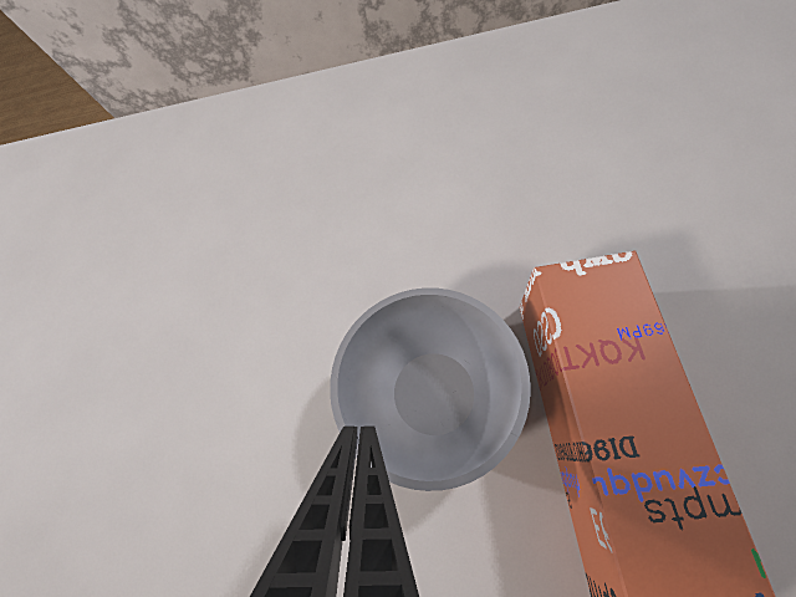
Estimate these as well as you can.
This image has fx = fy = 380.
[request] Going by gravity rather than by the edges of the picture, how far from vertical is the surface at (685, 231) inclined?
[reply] 90°
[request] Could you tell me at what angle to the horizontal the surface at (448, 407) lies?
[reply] 0°
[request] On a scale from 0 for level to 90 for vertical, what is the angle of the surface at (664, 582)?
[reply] 0°
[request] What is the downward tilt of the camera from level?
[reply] 66°
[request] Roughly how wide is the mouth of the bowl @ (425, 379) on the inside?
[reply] 3 in
